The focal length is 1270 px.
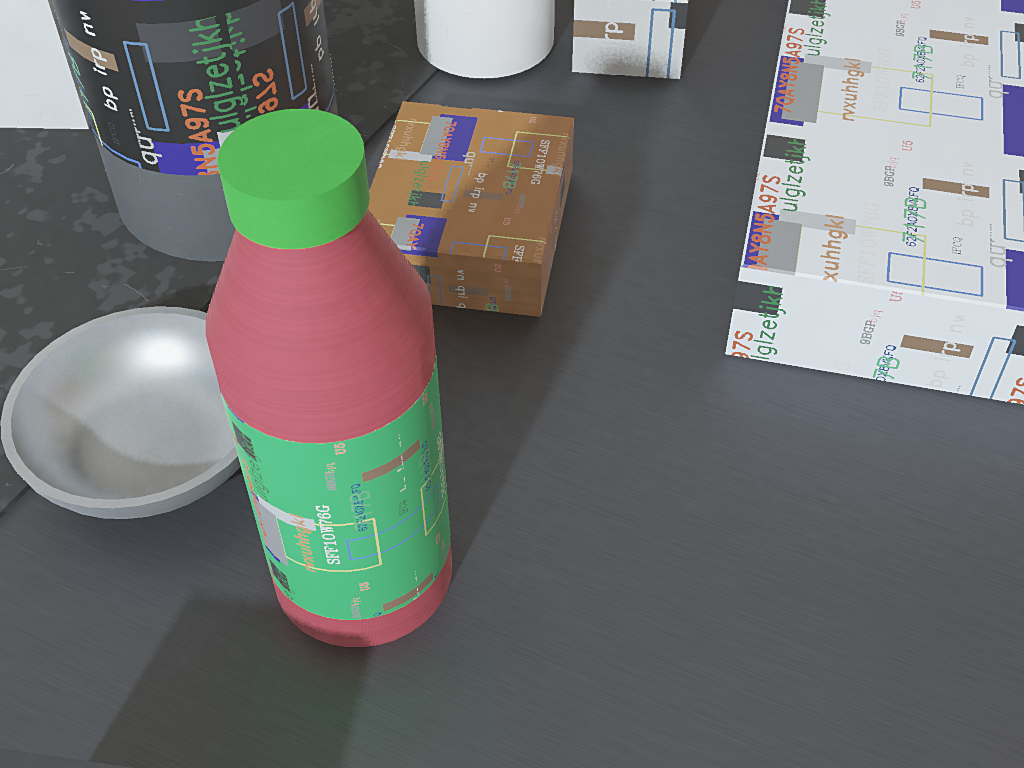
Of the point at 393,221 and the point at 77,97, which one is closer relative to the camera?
the point at 393,221

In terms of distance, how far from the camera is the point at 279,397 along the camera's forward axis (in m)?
0.279

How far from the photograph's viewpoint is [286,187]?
0.254 m

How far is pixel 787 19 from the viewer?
49.2cm

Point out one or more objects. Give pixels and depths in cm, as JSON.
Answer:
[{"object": "box", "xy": [476, 201], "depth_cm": 44.6}, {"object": "bottle", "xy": [330, 384], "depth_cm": 27.8}]

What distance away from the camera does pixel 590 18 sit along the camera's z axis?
1.707ft

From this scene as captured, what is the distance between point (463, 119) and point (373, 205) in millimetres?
58

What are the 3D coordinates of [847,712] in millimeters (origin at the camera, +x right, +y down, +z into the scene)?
(91, 89, 345)

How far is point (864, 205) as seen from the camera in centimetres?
41.9

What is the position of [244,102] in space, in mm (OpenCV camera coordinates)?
(-88, -92, 416)

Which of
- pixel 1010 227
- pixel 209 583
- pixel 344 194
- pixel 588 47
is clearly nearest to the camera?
pixel 344 194

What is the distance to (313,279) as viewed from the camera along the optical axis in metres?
0.267

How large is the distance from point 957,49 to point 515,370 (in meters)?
0.212

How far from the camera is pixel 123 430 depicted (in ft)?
1.328

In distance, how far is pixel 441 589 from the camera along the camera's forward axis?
365 mm

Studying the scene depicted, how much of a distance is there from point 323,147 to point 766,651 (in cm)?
19.2

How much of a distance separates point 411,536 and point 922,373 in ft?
0.615

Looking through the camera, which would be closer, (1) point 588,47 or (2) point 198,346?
(2) point 198,346
